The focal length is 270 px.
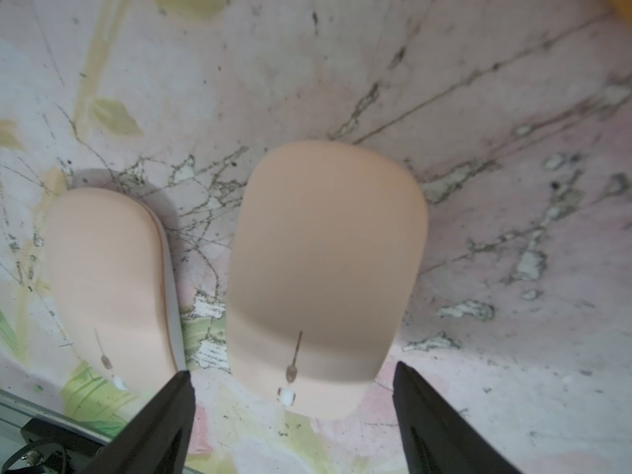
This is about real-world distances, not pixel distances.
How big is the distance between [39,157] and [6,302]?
0.118 m

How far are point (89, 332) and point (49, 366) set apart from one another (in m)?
0.128

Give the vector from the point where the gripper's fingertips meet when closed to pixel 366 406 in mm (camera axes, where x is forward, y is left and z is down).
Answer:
(35, -32, 26)

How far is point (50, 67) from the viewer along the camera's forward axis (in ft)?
0.284

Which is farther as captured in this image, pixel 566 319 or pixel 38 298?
pixel 38 298

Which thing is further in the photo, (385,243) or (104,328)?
(104,328)

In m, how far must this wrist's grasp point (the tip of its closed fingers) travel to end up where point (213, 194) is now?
0.071

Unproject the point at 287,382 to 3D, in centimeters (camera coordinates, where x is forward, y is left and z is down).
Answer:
(9.5, 1.1, 4.9)

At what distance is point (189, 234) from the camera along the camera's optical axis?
0.106 m

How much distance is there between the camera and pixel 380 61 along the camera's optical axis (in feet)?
0.239

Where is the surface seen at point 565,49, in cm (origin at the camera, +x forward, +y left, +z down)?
(6.7, -5.8, -4.1)

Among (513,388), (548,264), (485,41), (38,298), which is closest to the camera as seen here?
(485,41)

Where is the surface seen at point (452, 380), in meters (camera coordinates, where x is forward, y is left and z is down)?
(0.114, -0.054, 0.054)

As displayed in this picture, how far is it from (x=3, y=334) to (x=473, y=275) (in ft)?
0.950

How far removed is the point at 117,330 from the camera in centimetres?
10.1

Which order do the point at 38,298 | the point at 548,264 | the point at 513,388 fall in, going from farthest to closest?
the point at 38,298 > the point at 513,388 > the point at 548,264

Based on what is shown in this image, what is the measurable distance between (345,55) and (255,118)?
0.031 metres

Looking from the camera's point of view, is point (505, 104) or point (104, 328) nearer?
point (505, 104)

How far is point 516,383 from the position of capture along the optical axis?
0.109 metres

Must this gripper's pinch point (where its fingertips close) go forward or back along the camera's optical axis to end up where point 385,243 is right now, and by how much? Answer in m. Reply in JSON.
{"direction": "back", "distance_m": 0.021}

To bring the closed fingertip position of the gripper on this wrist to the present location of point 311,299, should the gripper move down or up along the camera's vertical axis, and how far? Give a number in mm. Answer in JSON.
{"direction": "up", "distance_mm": 32}

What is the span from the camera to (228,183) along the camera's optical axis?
94mm

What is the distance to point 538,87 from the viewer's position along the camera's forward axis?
0.232ft

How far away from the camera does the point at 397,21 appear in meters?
0.069

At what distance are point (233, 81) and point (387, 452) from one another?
17.2cm

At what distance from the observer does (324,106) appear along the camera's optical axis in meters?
0.079

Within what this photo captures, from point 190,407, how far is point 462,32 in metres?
0.131
